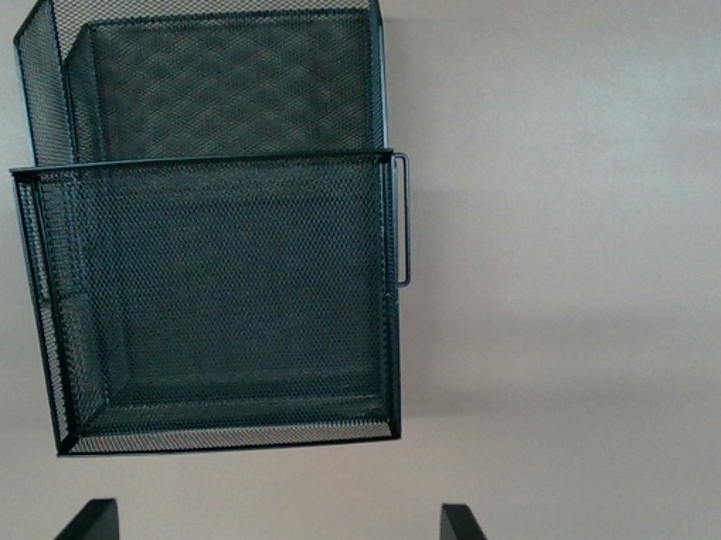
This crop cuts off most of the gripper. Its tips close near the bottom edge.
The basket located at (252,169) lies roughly two hundred sixty-one millimetres from the fingertips.
